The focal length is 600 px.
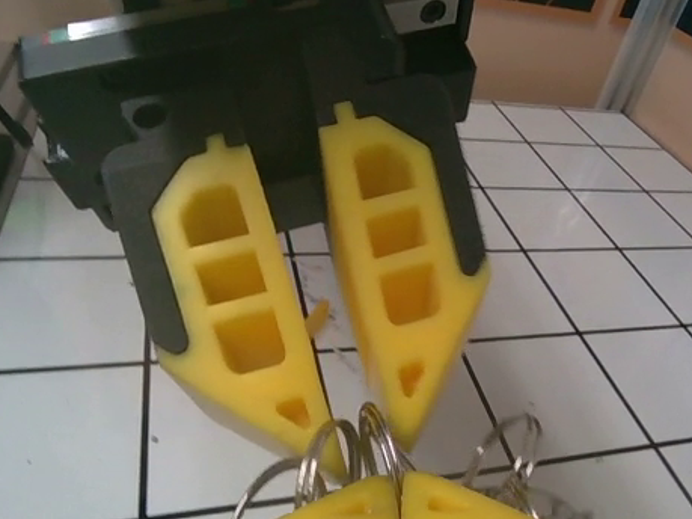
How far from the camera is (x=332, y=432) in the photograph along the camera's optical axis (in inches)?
4.04

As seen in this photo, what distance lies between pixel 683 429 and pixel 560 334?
0.10 m

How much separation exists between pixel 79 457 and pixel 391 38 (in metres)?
0.27

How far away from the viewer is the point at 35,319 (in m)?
0.37

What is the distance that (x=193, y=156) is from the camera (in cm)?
11.1

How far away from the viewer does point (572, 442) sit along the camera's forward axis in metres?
0.35

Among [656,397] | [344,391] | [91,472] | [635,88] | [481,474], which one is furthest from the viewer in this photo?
[635,88]

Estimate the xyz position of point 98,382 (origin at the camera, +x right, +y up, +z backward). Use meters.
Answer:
(-0.138, -0.069, -0.340)

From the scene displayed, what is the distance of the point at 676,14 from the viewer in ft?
2.50

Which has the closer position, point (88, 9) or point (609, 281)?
point (609, 281)

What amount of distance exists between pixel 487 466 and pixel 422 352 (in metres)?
0.25

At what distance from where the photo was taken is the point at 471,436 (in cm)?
34.3

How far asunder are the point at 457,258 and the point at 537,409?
29.2 centimetres

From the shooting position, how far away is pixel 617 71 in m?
0.82

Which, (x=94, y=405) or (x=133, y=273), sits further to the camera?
(x=94, y=405)

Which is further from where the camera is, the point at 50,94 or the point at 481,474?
the point at 481,474

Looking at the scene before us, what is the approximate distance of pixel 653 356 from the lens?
0.42m

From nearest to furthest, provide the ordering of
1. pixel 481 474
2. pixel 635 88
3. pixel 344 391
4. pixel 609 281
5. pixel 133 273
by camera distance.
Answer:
pixel 133 273
pixel 481 474
pixel 344 391
pixel 609 281
pixel 635 88

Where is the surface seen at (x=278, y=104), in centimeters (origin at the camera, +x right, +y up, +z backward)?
(-1.4, 3.3, -13.2)

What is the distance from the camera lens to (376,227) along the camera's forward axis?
11.2 centimetres

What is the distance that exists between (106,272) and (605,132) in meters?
0.62

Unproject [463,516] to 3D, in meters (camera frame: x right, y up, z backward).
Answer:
(0.015, -0.033, -0.074)

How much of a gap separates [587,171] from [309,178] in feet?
1.87
